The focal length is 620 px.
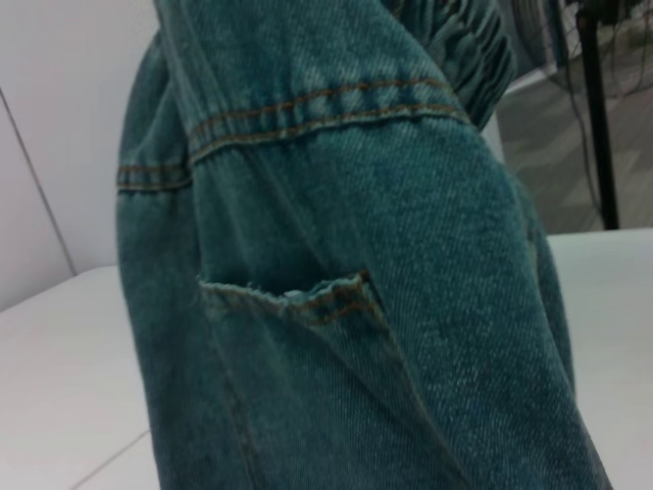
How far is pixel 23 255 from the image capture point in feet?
3.312

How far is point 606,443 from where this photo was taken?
307 millimetres

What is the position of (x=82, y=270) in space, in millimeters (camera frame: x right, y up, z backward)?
(-406, -37, -1071)

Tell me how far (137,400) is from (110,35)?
1.755ft

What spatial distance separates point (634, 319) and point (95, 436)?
0.392 meters

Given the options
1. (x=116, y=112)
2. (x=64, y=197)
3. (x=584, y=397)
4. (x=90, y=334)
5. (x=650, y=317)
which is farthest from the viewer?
(x=64, y=197)

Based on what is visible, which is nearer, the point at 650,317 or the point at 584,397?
the point at 584,397

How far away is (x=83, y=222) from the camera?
40.29 inches

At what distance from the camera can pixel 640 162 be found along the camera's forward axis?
251.8 centimetres

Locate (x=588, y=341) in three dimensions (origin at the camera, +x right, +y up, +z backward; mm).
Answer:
(171, -59, -399)

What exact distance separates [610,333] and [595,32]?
1.118 meters

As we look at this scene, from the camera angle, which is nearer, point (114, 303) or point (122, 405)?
point (122, 405)

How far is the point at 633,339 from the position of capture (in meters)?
0.386

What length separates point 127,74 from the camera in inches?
33.42

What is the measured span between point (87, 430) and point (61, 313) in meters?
0.410

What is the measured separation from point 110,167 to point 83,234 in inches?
6.10

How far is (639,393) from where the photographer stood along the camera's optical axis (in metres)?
0.335

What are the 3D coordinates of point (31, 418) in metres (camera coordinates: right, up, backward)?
(-0.251, -0.147, -0.546)

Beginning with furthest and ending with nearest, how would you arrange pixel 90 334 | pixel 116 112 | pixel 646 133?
pixel 646 133
pixel 116 112
pixel 90 334

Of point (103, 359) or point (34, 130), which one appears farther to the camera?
point (34, 130)

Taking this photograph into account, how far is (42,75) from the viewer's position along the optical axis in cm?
92.1

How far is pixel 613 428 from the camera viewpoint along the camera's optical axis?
0.316 m
